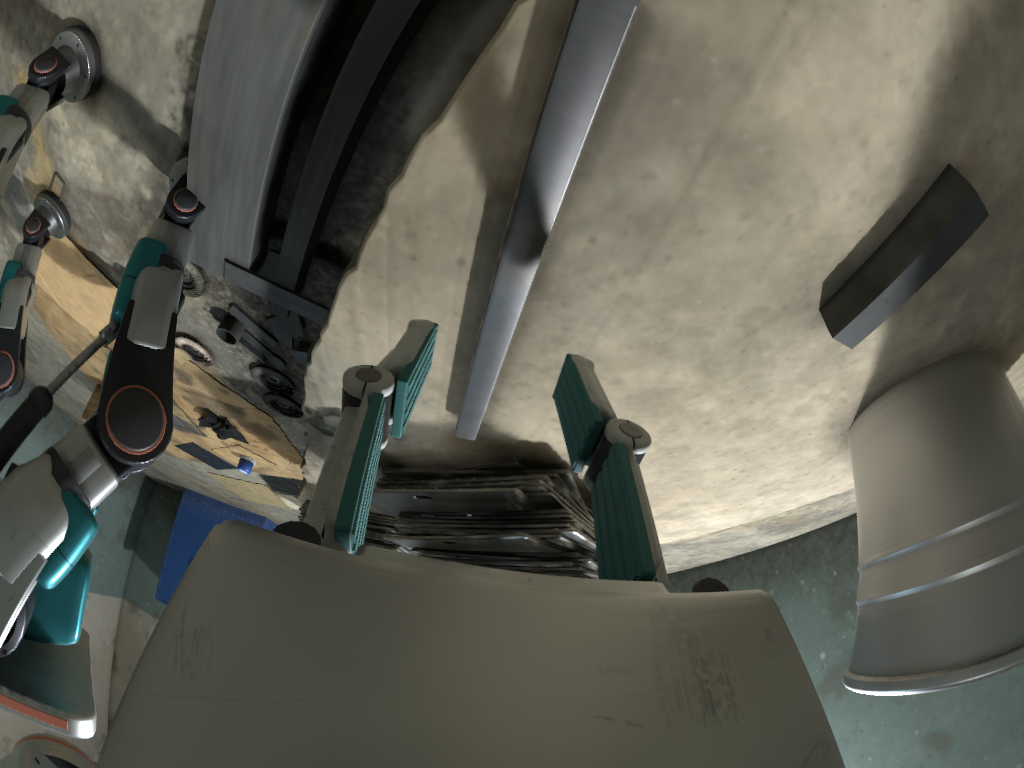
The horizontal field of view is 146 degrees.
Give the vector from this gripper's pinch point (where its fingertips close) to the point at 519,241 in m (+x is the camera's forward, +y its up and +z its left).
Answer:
(0.005, 0.063, -0.010)

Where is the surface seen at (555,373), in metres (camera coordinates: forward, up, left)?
(0.296, 0.008, -0.032)

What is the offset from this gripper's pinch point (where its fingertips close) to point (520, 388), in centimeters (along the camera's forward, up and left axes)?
(14.6, -0.6, -1.3)

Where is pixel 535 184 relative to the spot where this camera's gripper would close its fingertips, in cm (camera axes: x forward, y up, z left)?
(-2.1, 7.9, -1.6)

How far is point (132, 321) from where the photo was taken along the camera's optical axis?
212 mm

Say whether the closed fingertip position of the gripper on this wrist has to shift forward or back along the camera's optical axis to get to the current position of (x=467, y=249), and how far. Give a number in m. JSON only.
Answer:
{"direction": "forward", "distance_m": 0.036}

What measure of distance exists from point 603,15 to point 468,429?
308 millimetres

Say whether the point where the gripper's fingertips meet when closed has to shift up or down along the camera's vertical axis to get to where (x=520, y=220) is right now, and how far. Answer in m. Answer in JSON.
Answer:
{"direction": "up", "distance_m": 0.069}

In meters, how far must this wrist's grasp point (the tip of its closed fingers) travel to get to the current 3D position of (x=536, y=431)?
0.21

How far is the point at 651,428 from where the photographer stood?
13.85 inches

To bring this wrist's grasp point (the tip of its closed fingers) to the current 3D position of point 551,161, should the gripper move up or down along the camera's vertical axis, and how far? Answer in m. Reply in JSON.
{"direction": "up", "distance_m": 0.085}

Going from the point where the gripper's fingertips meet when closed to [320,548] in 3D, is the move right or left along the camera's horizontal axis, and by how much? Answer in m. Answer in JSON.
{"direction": "left", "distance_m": 0.020}

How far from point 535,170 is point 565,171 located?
0.01 metres

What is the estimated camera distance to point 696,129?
13.4 cm

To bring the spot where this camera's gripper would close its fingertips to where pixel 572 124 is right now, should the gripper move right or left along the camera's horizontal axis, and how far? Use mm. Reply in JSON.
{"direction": "right", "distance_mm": 29}

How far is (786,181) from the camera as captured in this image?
0.14m

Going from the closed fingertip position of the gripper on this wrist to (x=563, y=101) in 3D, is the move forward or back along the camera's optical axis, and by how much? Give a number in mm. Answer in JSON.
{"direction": "back", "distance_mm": 53}

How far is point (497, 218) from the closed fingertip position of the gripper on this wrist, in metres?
0.08

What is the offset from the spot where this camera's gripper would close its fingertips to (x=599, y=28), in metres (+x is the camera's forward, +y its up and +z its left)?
(-0.079, 0.114, -0.035)

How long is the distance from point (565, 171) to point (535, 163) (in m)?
0.01
